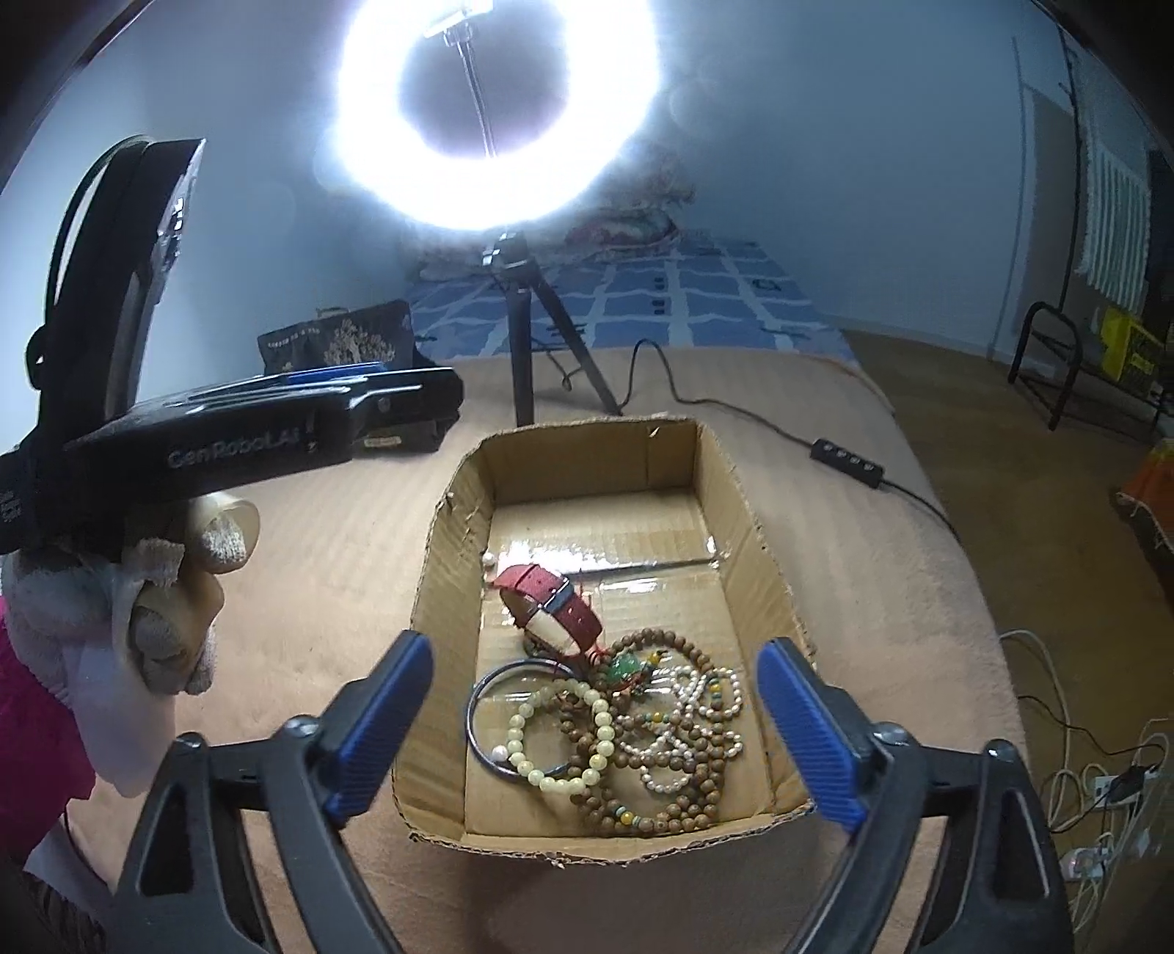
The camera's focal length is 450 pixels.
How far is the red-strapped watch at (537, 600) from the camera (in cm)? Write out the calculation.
Physical span: about 6.3 cm
Edges: (493, 579), (601, 630)
Span in pixels = sqrt((601 - 493)^2 + (630 - 579)^2) = 119 px
Distance from the camera = focal length * physical span / span in pixels = 450 * 6.3 / 119 = 23.8 cm
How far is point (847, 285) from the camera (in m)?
1.344
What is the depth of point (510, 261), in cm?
33.6
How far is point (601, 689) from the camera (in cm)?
22.2
